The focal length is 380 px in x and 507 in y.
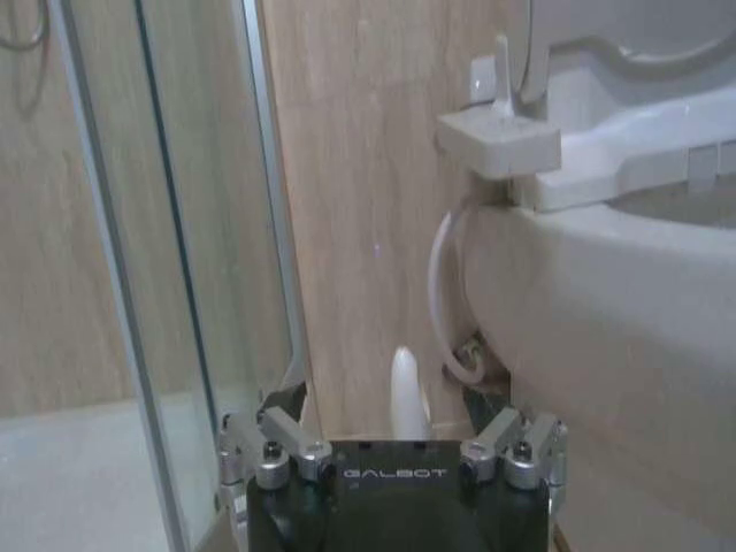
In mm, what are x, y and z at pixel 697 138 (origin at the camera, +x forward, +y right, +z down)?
(430, 381, -124)

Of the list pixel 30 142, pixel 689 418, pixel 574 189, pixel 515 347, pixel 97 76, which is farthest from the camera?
pixel 30 142

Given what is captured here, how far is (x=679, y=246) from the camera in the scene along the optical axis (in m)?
0.268

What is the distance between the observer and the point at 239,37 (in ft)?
2.301

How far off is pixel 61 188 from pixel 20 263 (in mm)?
162

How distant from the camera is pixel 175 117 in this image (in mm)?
434

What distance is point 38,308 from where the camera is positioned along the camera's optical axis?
2.766 ft

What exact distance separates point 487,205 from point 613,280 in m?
0.255

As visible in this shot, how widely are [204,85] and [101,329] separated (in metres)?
0.537

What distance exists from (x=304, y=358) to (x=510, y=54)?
56.1cm

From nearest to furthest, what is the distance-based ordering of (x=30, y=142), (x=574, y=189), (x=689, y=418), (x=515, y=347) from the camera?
(x=689, y=418), (x=574, y=189), (x=515, y=347), (x=30, y=142)

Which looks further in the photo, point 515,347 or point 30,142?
point 30,142

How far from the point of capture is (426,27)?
29.61 inches

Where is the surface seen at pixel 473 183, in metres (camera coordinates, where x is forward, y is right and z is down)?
(0.587, 0.163, -0.115)

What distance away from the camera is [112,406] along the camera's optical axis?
0.885 m

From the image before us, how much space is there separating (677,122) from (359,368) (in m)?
0.592

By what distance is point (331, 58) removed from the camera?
75.6 centimetres

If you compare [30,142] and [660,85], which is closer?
[660,85]

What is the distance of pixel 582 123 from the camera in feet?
1.499

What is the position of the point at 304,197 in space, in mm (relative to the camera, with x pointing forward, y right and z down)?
(774, -134, -130)

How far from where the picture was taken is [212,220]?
563 millimetres

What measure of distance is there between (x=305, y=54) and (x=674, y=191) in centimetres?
63.9

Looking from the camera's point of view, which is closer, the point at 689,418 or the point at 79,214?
the point at 689,418
